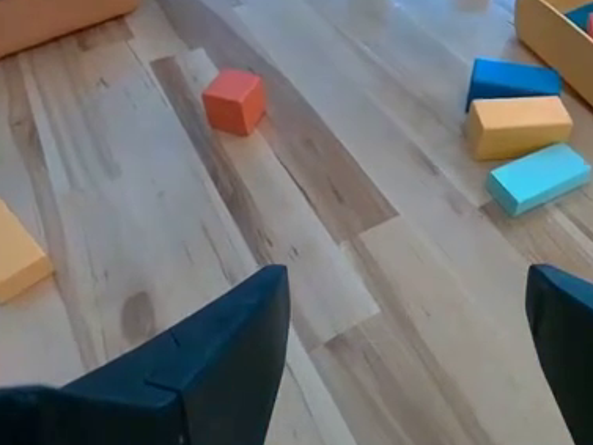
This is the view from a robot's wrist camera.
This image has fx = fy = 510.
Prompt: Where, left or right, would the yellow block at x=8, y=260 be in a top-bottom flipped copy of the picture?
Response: left

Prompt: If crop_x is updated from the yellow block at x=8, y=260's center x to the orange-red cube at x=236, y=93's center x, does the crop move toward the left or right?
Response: right

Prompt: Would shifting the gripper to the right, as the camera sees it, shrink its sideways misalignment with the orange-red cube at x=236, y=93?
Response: no

